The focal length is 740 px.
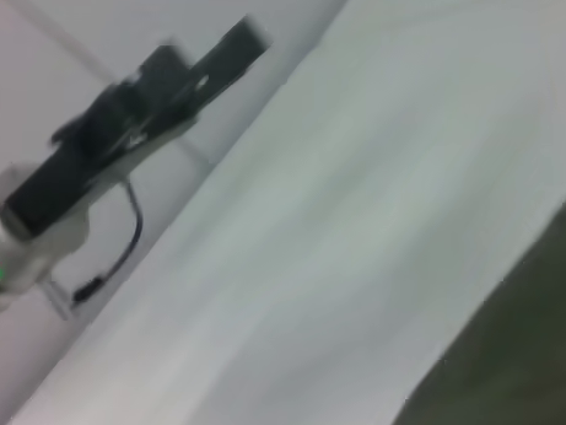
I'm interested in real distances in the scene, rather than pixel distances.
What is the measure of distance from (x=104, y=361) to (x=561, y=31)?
495mm

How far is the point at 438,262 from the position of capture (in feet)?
1.434

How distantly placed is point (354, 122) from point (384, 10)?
199 millimetres

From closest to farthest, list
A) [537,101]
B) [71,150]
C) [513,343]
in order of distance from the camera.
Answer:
[513,343]
[71,150]
[537,101]

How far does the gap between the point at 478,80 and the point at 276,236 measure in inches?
8.12

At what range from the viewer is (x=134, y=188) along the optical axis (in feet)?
2.879

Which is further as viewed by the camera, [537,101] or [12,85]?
[12,85]

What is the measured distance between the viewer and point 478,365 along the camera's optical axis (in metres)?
0.339

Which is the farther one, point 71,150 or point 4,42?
point 4,42

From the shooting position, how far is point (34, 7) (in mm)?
807

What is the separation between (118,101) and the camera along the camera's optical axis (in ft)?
1.249

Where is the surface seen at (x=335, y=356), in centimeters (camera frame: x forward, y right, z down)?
(44.9, 3.2, 8.6)

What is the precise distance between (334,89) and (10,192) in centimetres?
41.3

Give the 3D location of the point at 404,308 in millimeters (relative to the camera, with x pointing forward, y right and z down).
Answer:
(431, 70, 56)

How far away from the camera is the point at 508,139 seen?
468 millimetres

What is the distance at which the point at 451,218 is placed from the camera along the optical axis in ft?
1.499

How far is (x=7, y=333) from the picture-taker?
829 mm

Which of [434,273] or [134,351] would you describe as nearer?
[434,273]

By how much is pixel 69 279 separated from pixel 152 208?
12.3 cm

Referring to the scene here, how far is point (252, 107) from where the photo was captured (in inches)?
36.26

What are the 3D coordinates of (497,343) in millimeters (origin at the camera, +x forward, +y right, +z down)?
(339, 97, 59)

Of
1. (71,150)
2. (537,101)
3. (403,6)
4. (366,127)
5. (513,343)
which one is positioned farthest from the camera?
(403,6)

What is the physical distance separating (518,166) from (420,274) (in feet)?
0.285
